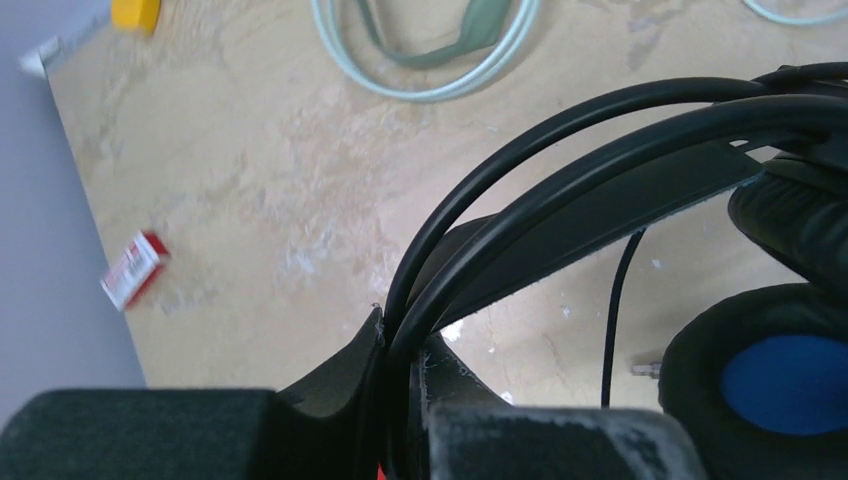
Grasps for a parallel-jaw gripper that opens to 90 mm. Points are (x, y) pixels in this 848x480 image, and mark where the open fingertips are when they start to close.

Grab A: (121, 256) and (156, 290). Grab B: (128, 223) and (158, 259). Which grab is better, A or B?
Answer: A

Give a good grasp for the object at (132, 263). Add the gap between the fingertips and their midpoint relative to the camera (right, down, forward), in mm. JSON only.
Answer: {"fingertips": [[127, 235], [144, 316]], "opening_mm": 88, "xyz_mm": [-307, 33, 443]}

